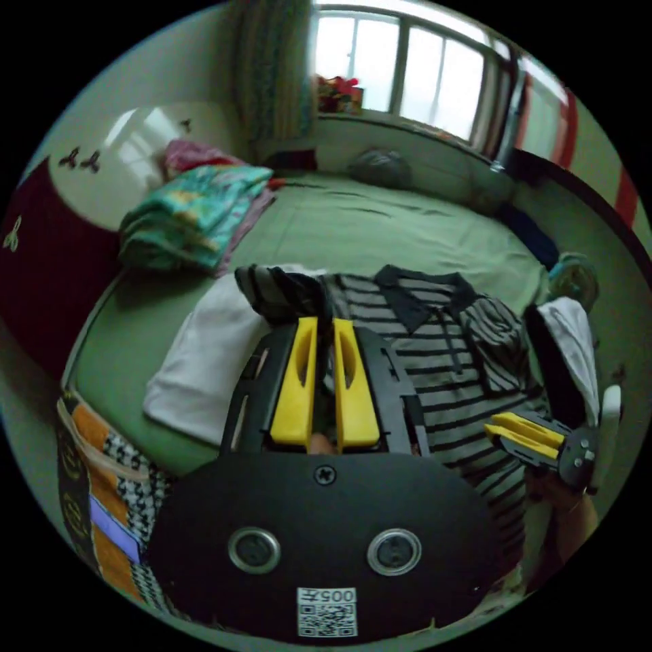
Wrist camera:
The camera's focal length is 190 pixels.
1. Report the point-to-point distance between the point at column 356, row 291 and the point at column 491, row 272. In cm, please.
64.5
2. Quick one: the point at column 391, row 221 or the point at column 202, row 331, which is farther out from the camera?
point at column 391, row 221
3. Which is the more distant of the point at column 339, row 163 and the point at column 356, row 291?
point at column 339, row 163
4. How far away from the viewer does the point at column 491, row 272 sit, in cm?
60.2
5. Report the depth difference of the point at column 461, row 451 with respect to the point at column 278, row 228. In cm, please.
-37.6
